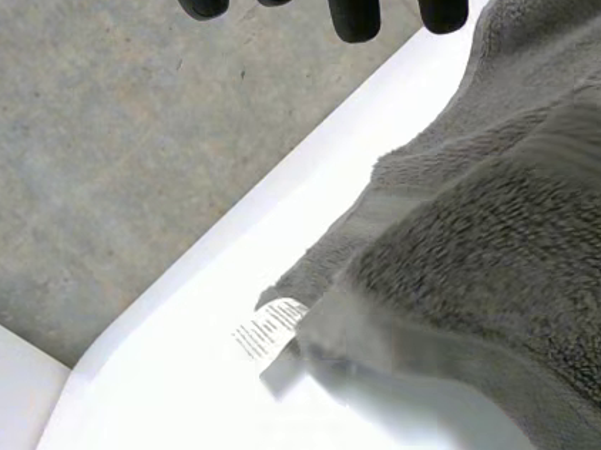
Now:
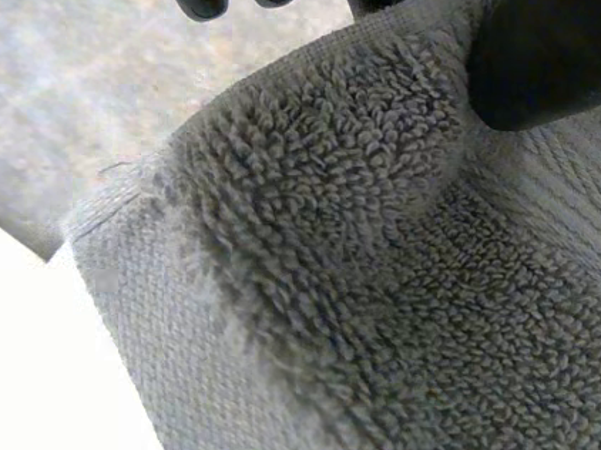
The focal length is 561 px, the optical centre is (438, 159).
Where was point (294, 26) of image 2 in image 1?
[283, 115]
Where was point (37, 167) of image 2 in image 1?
[58, 279]
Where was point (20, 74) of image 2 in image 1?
[35, 196]
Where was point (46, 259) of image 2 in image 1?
[71, 366]
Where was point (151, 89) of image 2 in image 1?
[156, 193]
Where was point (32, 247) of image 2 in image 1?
[58, 356]
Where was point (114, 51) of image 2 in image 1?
[117, 163]
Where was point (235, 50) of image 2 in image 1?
[229, 145]
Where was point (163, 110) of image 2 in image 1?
[168, 211]
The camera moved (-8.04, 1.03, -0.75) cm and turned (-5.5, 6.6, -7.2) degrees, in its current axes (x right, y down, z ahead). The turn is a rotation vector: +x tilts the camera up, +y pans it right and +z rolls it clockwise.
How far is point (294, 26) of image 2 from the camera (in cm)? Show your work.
Match in image 1: (283, 115)
Lens distortion: small
Corrected for the turn = (283, 115) rotated by (5.5, -6.6, 7.2) degrees = (219, 33)
Parallax in x = 219 - 294 = -75 px
Pixels from centre = 219 - 438 = -219 px
Depth = (focal length · move right - pixels from centre · move ahead) / parallax = (561 · (-8.04) - (-219) · (-0.75)) / (-75) = (-4510.44 - 164.25) / (-75) = -4674.69 / (-75) = 62.3 cm
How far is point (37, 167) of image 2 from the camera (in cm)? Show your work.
Match in image 1: (58, 279)
Lens distortion: small
Corrected for the turn = (58, 279) rotated by (5.5, -6.6, 7.2) degrees = (-49, 176)
Parallax in x = -49 - 37 = -86 px
Pixels from centre = -49 - 438 = -487 px
Depth = (focal length · move right - pixels from centre · move ahead) / parallax = (561 · (-8.04) - (-487) · (-0.75)) / (-86) = (-4510.44 - 365.25) / (-86) = -4875.69 / (-86) = 56.7 cm
